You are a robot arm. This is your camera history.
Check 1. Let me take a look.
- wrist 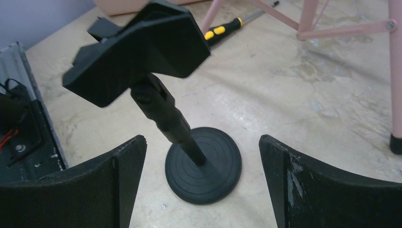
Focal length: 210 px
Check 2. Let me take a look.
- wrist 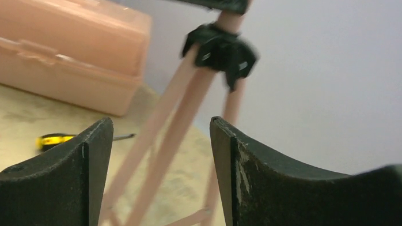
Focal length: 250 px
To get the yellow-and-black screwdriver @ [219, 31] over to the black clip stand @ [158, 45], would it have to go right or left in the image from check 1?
left
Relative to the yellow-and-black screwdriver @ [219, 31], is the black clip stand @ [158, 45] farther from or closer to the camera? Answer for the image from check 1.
closer
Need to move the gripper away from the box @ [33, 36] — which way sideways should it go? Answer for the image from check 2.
right
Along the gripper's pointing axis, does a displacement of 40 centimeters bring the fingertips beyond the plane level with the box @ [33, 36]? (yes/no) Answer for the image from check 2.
Yes.
